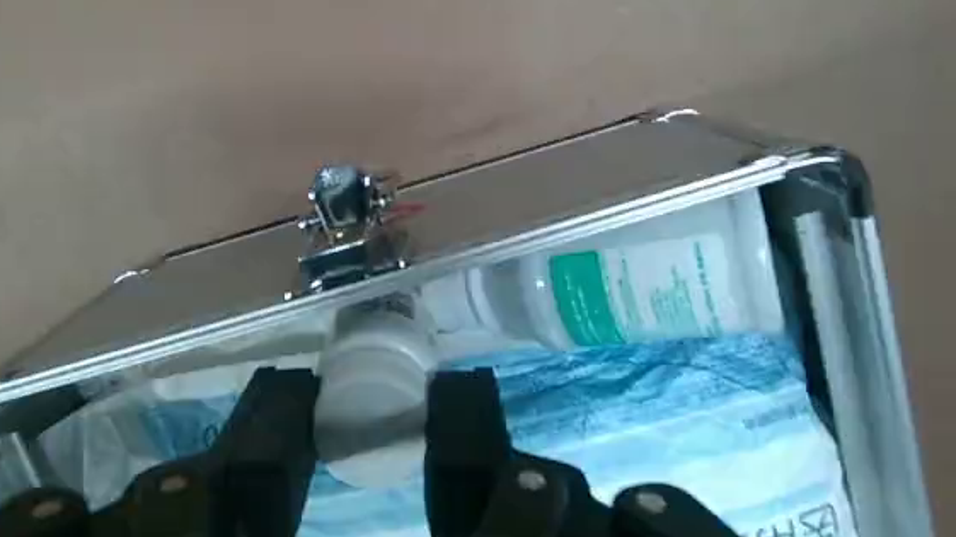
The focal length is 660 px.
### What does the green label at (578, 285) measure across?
1.4 centimetres.

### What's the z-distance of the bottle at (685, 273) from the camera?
16.8 centimetres.

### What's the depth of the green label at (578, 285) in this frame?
17.5 centimetres.

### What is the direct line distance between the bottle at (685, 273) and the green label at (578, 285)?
2.7 centimetres.

